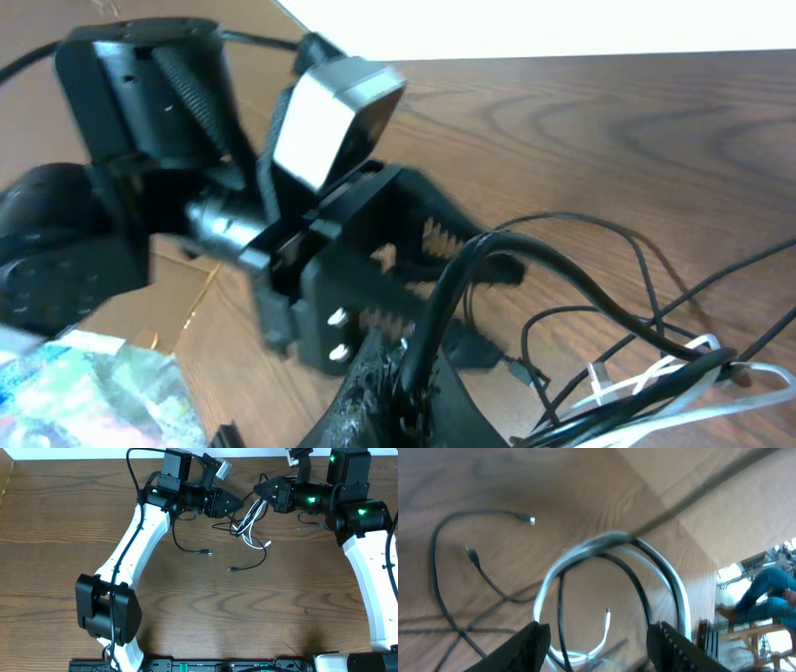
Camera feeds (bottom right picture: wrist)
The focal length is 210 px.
the point at <782, 500> camera depth	0.638 m.
lens-to-point at <518, 492> distance	0.424 m.
the point at <511, 631> distance from lens	0.304 m.
the point at <730, 507> distance from lens	0.716 m.
which farther the point at <474, 591> vs the point at <753, 613>	The point at <753, 613>.
the point at <742, 613> depth estimate	1.728 m.
